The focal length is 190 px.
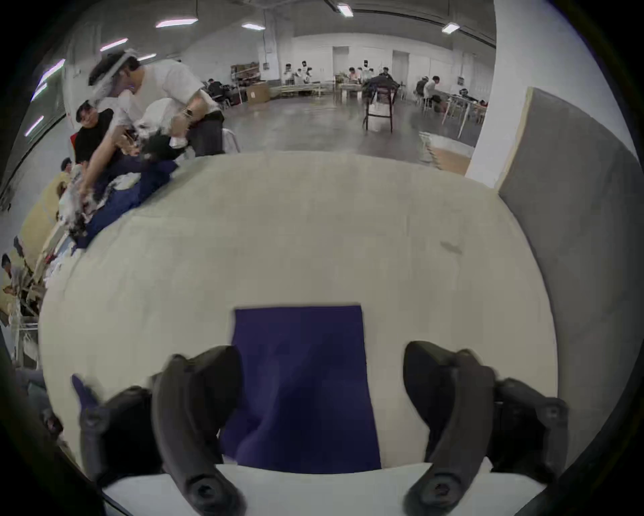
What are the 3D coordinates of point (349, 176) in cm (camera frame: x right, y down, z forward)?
(6.3, -18.8, 40.7)

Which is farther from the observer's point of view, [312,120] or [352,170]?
[312,120]

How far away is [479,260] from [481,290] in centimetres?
6.1

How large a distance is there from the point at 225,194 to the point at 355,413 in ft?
1.506

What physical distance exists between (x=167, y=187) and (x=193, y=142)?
43.7 centimetres

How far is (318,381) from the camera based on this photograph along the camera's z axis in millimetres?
167

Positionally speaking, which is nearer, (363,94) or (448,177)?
(448,177)

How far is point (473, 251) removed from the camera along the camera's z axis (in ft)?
0.869

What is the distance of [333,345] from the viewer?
19.1 cm

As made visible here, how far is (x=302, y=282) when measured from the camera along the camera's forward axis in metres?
0.242

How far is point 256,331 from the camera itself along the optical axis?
17.2 centimetres

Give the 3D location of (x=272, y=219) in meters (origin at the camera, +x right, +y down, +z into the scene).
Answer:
(-0.085, -0.068, 0.319)

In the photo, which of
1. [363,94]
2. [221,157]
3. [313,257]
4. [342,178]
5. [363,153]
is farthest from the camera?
[363,94]

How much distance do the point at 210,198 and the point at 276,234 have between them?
22.9 centimetres

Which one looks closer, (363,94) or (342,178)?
(342,178)

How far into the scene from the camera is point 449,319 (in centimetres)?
20.0

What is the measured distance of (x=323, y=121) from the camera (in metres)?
2.575

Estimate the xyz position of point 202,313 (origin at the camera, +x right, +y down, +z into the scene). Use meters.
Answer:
(-0.158, 0.073, 0.213)

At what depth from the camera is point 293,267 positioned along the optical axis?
0.256m

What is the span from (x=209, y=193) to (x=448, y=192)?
57.8cm

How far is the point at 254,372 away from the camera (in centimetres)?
16.3

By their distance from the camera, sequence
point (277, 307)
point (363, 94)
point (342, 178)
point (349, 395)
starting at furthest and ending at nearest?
point (363, 94), point (342, 178), point (277, 307), point (349, 395)

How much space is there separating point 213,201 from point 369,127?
2440mm
